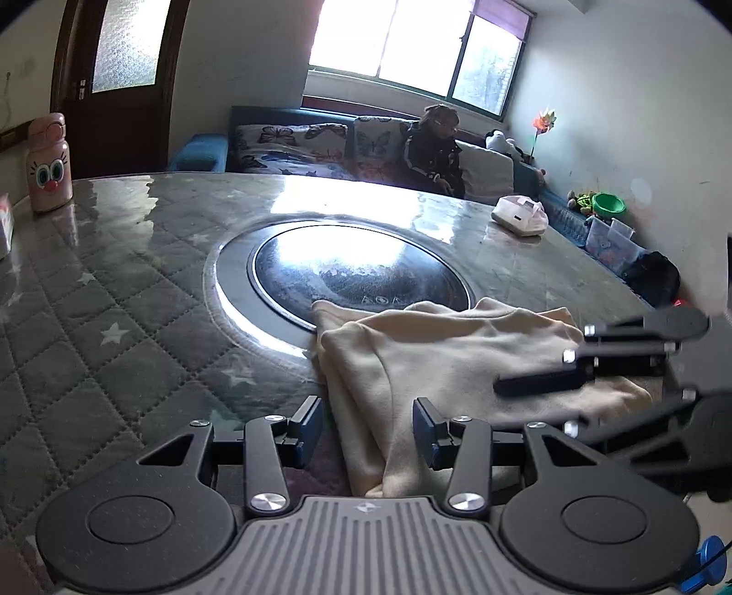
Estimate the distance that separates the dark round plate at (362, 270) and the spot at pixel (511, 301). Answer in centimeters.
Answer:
around 17.5 centimeters
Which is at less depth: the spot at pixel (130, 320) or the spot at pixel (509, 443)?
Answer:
the spot at pixel (509, 443)
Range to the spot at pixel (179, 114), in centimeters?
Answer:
around 142.6 centimeters
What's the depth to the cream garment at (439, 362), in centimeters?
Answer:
around 21.9 centimeters
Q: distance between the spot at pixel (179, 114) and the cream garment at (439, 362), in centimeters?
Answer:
around 202.9 centimeters
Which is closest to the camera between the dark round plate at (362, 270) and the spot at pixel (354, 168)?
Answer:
the dark round plate at (362, 270)
